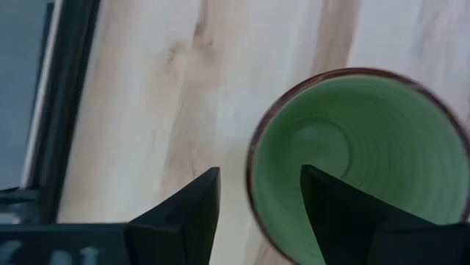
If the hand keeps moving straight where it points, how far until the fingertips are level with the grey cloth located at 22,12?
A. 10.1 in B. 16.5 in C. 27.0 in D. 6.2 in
D

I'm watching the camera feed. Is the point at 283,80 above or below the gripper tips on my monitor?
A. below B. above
B

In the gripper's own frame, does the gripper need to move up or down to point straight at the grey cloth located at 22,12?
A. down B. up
B

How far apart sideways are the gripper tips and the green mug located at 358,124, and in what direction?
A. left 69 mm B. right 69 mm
B

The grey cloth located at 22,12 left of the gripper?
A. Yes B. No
A

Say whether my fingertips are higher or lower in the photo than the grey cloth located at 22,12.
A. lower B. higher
A

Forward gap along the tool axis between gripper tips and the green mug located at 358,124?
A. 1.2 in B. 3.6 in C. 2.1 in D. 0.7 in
C

